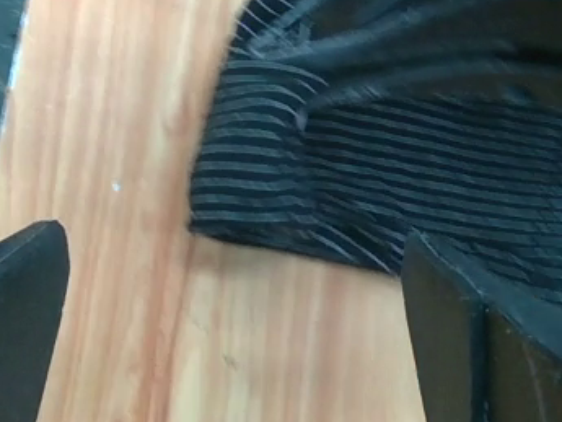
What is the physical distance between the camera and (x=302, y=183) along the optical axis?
23.5cm

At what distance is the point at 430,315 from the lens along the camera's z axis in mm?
124

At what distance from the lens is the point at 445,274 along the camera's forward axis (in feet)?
0.378

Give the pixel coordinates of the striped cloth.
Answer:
(425, 173)

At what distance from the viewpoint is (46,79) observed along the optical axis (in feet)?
0.738

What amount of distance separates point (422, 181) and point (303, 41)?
3.31 inches

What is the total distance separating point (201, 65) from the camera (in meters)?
0.244

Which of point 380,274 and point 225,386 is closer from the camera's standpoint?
point 225,386

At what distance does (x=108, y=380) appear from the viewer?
22.7 centimetres

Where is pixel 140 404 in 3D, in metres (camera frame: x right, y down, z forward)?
(-0.046, 0.063, 0.230)

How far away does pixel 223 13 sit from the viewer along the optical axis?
0.249 m

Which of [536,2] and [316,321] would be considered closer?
[536,2]

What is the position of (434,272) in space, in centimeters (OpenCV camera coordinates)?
(2.6, 1.0, 12.1)

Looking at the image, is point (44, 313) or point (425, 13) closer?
point (44, 313)

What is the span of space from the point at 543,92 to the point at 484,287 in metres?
0.089

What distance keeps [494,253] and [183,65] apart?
0.140 m

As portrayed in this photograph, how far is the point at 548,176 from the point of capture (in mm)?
287

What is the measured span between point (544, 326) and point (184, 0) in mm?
190
